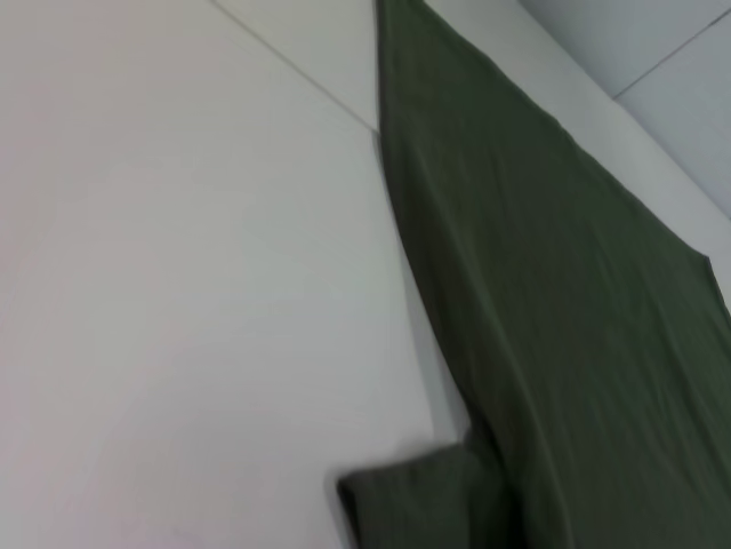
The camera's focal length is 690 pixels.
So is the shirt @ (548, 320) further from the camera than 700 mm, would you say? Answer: No
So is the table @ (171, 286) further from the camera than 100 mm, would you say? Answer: Yes
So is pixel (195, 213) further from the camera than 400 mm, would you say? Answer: No
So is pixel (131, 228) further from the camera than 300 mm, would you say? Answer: No
